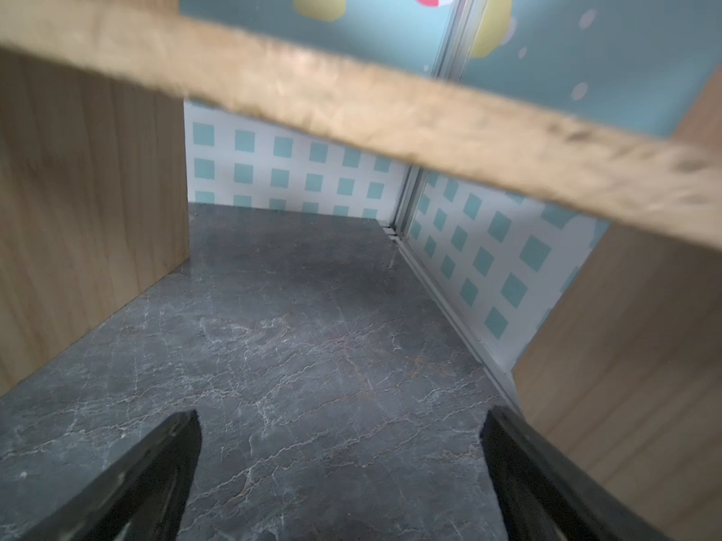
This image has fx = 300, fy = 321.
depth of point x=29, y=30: 6.1 cm
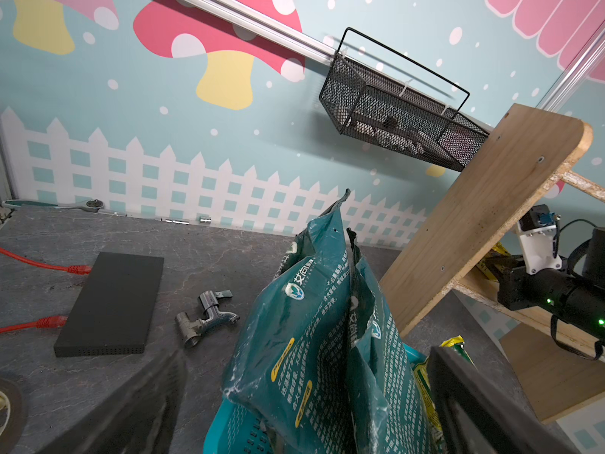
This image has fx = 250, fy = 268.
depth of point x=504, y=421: 6.2 cm
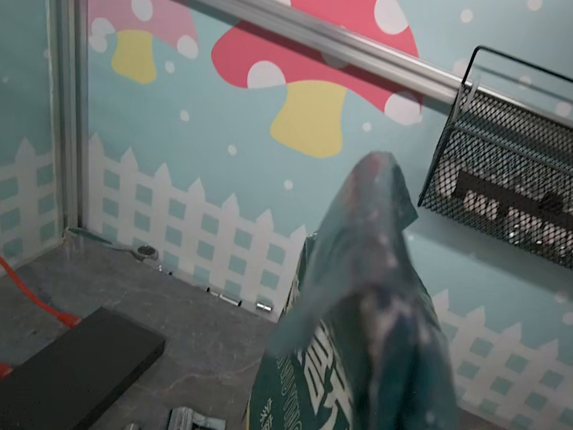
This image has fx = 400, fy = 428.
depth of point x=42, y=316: 61.0 cm
